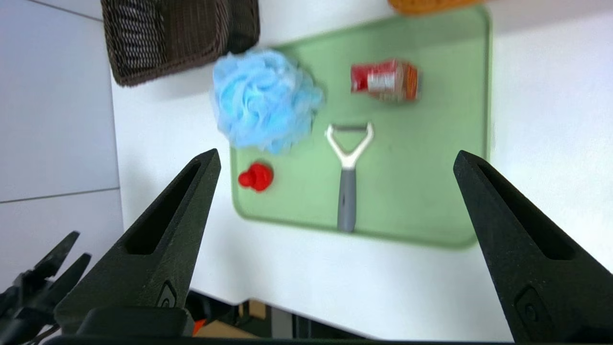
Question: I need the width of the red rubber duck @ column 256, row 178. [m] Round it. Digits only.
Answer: 0.04

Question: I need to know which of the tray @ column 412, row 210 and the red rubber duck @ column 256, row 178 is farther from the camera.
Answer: red rubber duck

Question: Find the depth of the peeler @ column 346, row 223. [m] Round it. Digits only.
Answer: 0.40

